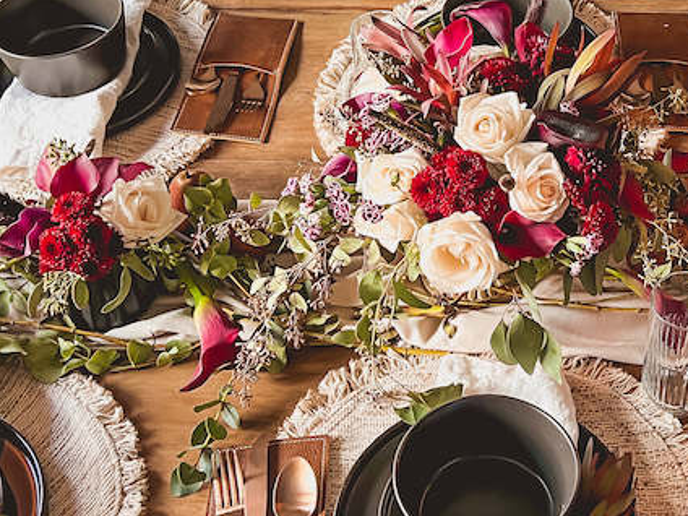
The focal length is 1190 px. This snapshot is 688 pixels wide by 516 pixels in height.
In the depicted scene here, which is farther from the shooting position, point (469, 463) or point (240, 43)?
point (240, 43)

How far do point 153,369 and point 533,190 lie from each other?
0.44m

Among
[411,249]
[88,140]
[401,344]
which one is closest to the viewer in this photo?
[411,249]

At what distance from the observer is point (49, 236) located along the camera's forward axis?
3.40ft

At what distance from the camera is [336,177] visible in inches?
39.1

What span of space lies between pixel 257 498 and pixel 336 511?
72 mm

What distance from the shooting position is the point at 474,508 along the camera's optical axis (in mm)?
964

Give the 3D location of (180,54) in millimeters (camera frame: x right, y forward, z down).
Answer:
(-192, 1452, -244)

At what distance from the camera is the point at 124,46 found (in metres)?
1.39

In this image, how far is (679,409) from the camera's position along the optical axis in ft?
3.38

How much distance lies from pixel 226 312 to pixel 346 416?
16cm

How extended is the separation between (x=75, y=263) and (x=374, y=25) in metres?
0.32

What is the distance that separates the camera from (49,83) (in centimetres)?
135

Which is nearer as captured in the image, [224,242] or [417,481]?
[417,481]

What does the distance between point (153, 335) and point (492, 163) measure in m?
0.40

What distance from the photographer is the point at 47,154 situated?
111 centimetres

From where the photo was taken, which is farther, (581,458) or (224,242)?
(224,242)

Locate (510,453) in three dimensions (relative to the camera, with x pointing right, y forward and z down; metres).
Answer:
(0.14, 0.98, 0.16)

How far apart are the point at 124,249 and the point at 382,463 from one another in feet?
0.99

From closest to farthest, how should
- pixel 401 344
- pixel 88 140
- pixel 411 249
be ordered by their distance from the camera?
pixel 411 249 → pixel 401 344 → pixel 88 140

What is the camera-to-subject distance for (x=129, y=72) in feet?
4.57

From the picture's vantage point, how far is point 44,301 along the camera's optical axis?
110cm

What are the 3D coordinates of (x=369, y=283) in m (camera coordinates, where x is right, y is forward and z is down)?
(0.02, 0.99, 0.02)
